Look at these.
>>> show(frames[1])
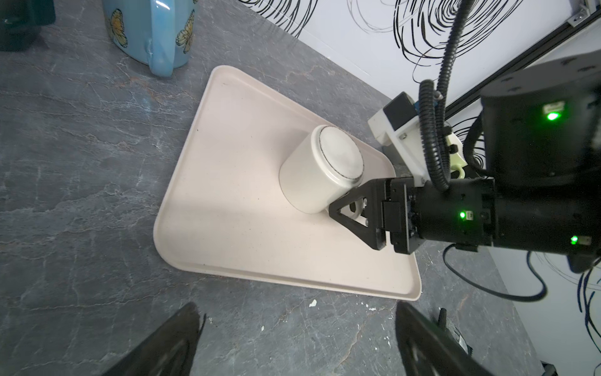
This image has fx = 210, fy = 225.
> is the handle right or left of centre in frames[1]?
Left.
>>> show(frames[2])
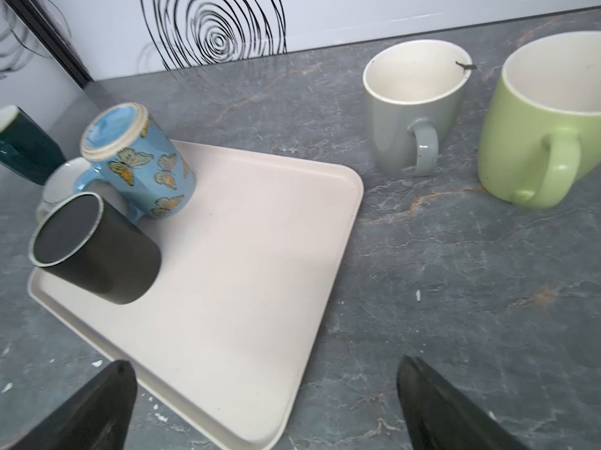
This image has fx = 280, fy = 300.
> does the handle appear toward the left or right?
Right.
